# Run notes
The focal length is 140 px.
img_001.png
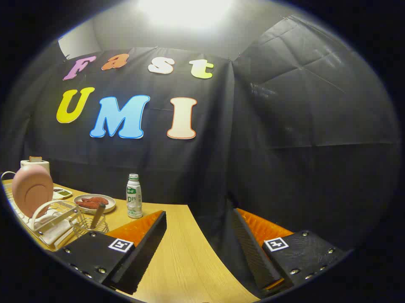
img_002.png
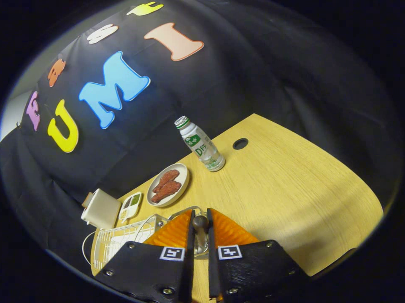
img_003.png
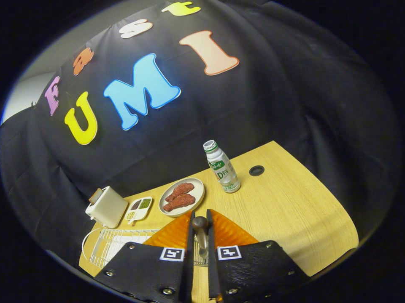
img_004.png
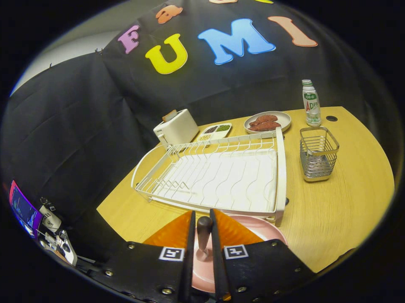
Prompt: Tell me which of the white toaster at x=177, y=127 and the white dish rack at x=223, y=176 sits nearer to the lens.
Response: For the white toaster at x=177, y=127 versus the white dish rack at x=223, y=176, closer to the camera is the white dish rack.

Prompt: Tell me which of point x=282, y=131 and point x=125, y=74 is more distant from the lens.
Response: Between point x=125, y=74 and point x=282, y=131, the one that lies farther from the camera is point x=125, y=74.

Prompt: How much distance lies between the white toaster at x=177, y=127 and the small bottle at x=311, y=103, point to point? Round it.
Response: The estimated distance from the small bottle at x=311, y=103 to the white toaster at x=177, y=127 is 22 in.

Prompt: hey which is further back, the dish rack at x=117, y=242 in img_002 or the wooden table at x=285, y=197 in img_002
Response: Comparing the dish rack at x=117, y=242 in img_002 with the wooden table at x=285, y=197 in img_002, the object at greater depth is the dish rack.

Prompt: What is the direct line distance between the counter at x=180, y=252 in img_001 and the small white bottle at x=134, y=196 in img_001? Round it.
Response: In the real scene, the counter at x=180, y=252 in img_001 and the small white bottle at x=134, y=196 in img_001 are separated by 11 in, point to point.

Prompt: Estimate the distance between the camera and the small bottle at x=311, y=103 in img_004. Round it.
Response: The z-distance from the camera to the small bottle at x=311, y=103 in img_004 is 13 in.

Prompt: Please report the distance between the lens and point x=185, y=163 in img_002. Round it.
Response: Point x=185, y=163 in img_002 is at a depth of 22 in.

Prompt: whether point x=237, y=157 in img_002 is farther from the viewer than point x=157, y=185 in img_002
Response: No.

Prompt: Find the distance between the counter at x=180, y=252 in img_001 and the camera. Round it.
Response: The distance from the camera to the counter at x=180, y=252 in img_001 is 9 in.

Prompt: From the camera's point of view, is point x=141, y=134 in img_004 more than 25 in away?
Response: Yes.

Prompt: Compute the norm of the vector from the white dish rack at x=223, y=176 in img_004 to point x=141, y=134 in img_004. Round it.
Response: The vector from the white dish rack at x=223, y=176 in img_004 to point x=141, y=134 in img_004 has a length of 38 in.

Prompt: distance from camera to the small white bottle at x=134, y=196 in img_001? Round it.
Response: The z-distance from the camera to the small white bottle at x=134, y=196 in img_001 is 16 in.

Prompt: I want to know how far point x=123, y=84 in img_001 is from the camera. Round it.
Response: Point x=123, y=84 in img_001 sits 28 in from the camera.

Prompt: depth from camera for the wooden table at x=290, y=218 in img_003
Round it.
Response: The distance from the camera to the wooden table at x=290, y=218 in img_003 is 9 in.

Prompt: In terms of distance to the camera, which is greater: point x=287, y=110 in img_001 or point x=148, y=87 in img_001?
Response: Of the pair point x=287, y=110 in img_001 and point x=148, y=87 in img_001, the one farther out is point x=148, y=87 in img_001.

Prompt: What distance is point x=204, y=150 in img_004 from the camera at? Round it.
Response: From the lens, point x=204, y=150 in img_004 is about 21 in away.

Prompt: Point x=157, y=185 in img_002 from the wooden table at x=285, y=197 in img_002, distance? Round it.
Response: Between point x=157, y=185 in img_002 and the wooden table at x=285, y=197 in img_002, the distance is 18 in.

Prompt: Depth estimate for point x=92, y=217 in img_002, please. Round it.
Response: Seen from the camera, point x=92, y=217 in img_002 lies at a depth of 15 in.

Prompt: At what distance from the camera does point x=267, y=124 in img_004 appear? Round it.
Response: The camera sees point x=267, y=124 in img_004 at a depth of 20 in.

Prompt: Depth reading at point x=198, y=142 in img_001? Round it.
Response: Point x=198, y=142 in img_001 appears at a camera distance of 31 in.

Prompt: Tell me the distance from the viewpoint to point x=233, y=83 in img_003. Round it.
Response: The estimated depth of point x=233, y=83 in img_003 from the camera is 20 in.

